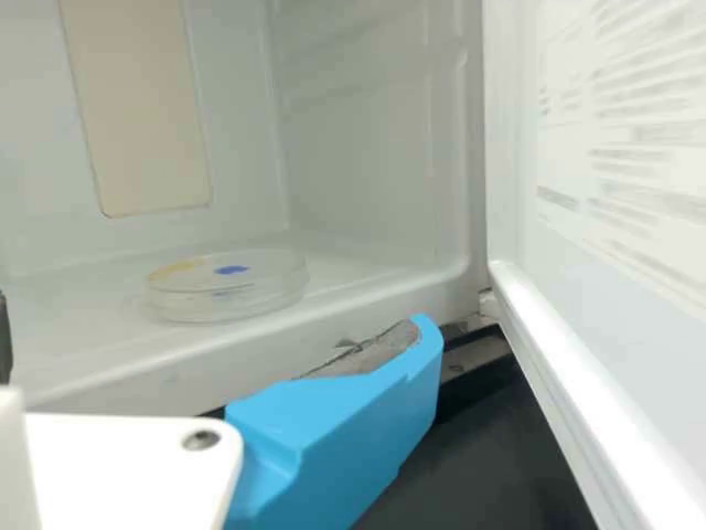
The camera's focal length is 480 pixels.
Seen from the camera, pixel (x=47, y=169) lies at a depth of 0.42 m.
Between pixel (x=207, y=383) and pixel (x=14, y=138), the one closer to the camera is pixel (x=207, y=383).
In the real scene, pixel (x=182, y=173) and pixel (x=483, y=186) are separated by 0.30 m, point to point.
